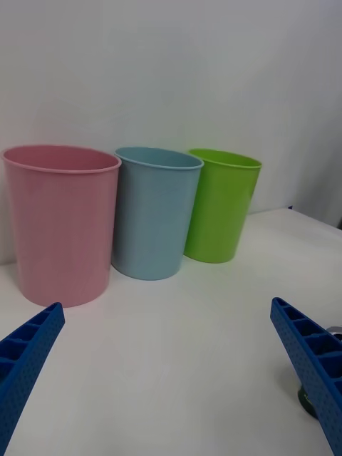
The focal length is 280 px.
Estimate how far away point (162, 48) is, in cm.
53.3
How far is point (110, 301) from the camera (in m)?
0.469
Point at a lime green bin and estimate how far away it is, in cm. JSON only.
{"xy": [224, 190], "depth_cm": 56.3}
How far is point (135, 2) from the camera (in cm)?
47.2
